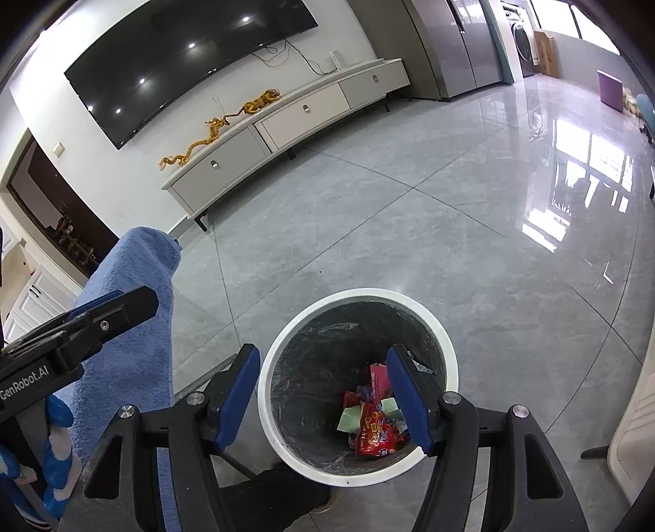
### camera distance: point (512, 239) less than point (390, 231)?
yes

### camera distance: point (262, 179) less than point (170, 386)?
no

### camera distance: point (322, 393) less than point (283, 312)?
yes

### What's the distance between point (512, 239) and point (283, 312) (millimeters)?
710 millimetres

